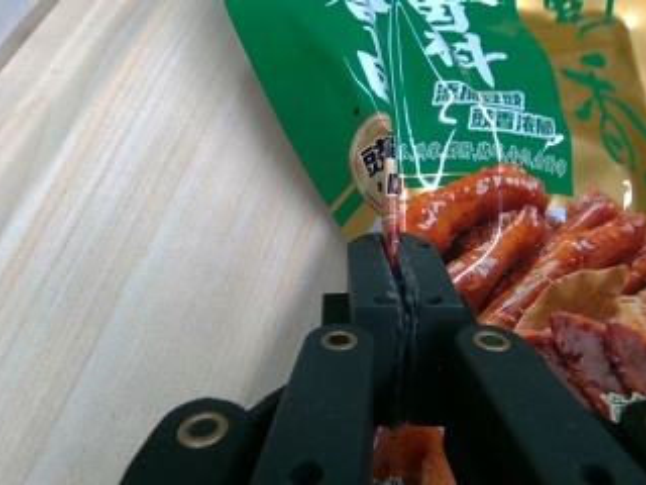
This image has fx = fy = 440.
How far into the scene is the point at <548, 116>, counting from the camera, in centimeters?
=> About 11.4 centimeters.
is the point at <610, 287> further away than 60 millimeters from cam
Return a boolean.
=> True
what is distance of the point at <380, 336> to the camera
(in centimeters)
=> About 7.7 centimeters.
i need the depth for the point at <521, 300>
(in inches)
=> About 3.6 inches.
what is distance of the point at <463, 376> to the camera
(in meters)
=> About 0.066 meters.
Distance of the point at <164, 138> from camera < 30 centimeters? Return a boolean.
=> True
